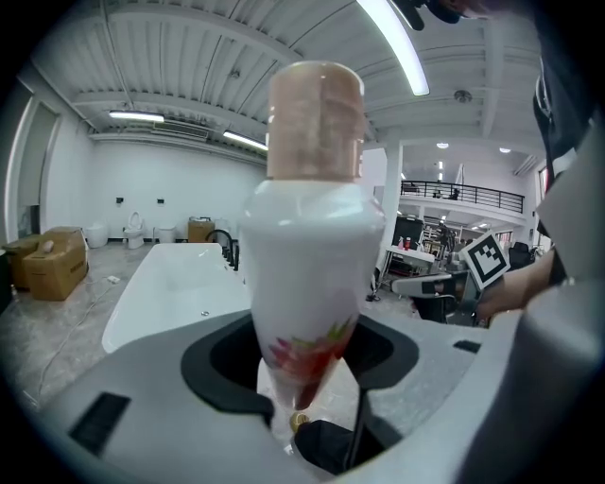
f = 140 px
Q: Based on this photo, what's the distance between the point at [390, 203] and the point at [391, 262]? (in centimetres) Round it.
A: Around 105 cm.
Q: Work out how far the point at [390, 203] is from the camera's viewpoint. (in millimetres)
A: That's 2198 mm.
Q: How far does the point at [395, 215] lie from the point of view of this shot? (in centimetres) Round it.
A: It's roughly 222 cm from the lens.
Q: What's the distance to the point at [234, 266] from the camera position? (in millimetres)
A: Approximately 1010 mm.
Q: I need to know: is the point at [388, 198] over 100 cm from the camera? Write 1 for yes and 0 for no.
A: 1
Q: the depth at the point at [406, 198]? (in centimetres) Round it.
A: Roughly 701 cm from the viewpoint.
